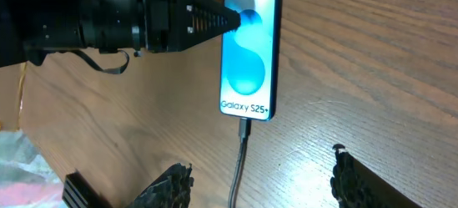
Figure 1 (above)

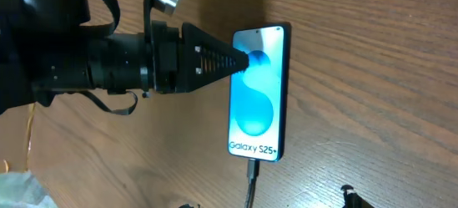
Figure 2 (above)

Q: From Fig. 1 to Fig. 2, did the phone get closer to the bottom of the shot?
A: yes
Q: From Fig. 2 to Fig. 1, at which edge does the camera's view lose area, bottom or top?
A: top
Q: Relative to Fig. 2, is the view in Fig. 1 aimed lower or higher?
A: lower
